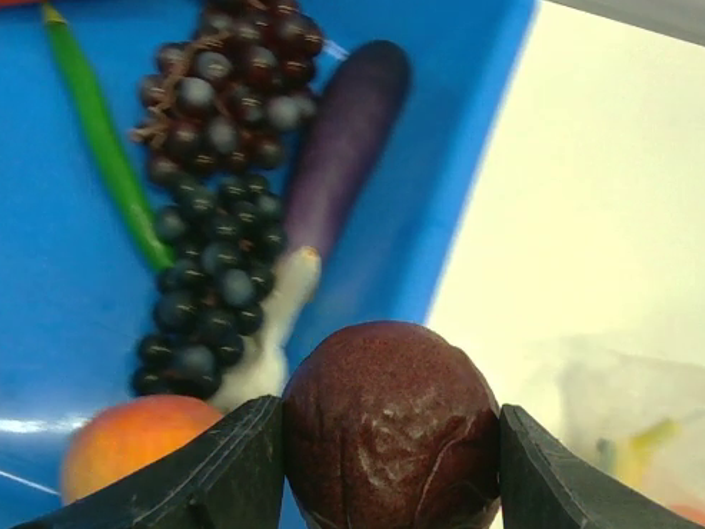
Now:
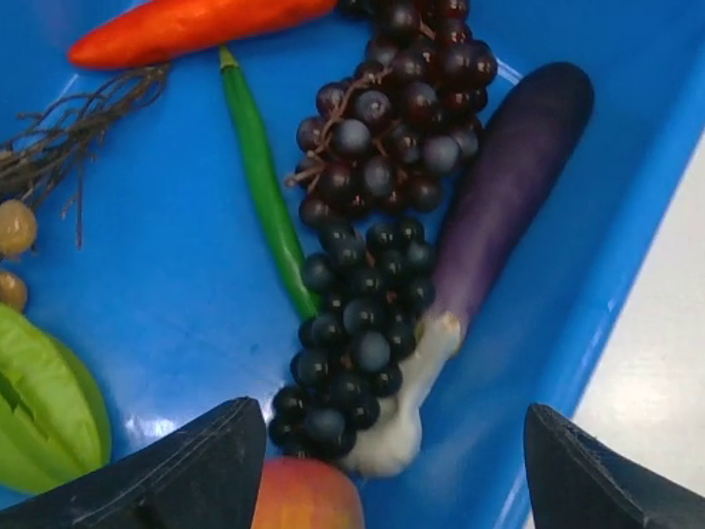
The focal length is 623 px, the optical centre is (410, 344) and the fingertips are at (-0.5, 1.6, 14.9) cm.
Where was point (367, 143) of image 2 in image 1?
[211, 101]
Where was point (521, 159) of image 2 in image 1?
[354, 122]
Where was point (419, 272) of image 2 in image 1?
[271, 221]
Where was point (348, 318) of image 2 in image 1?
[207, 259]
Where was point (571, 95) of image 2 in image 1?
[394, 67]
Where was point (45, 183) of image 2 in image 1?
out of view
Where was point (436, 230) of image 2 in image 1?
[282, 185]
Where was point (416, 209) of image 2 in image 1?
[261, 166]
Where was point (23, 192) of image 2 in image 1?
out of view
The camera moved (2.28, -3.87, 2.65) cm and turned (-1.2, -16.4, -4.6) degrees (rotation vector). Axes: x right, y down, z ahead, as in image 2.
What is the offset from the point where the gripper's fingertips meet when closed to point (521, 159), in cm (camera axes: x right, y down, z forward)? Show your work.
In image 1: (354, 122)
Lens distortion: small
With the camera's turn undone = (354, 122) rotated by (1.2, 16.4, 4.6) degrees = (553, 106)
Shift in y = 106 − 159 = -53 px
Pixels from centre = 106 − 344 = -238 px
Depth = (focal length × move down − pixels from centre × move ahead) / shift = (623 × (-3.87) − (-238) × 2.65) / (-53) = (-2411.01 − (-630.7)) / (-53) = -1780.31 / (-53) = 33.6 cm
Right of the camera = (x − centre x) × depth / focal length = (521 − 410) × 33.6 / 623 = 6.0 cm
Down from the camera = (y − centre y) × depth / focal length = (159 − 344) × 33.6 / 623 = -10.0 cm
From the fingertips = (right, down, depth) − fingertips = (6.0, -10.0, 33.6) − (-0.5, 1.6, 14.9) = (6.5, -11.6, 18.7) cm
Between the fingers? no
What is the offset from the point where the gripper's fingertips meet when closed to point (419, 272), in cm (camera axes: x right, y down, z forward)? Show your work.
In image 1: (271, 221)
Lens distortion: small
With the camera's turn undone = (271, 221) rotated by (1.2, 16.4, 4.6) degrees = (462, 206)
Shift in y = 206 − 272 = -66 px
Pixels from centre = 206 − 344 = -138 px
Depth = (focal length × move down − pixels from centre × move ahead) / shift = (623 × (-3.87) − (-138) × 2.65) / (-66) = (-2411.01 − (-365.7)) / (-66) = -2045.31 / (-66) = 31.0 cm
Right of the camera = (x − centre x) × depth / focal length = (419 − 410) × 31.0 / 623 = 0.4 cm
Down from the camera = (y − centre y) × depth / focal length = (272 − 344) × 31.0 / 623 = -3.6 cm
From the fingertips = (right, down, depth) − fingertips = (0.4, -3.6, 31.0) − (-0.5, 1.6, 14.9) = (0.9, -5.2, 16.1) cm
Between the fingers? no
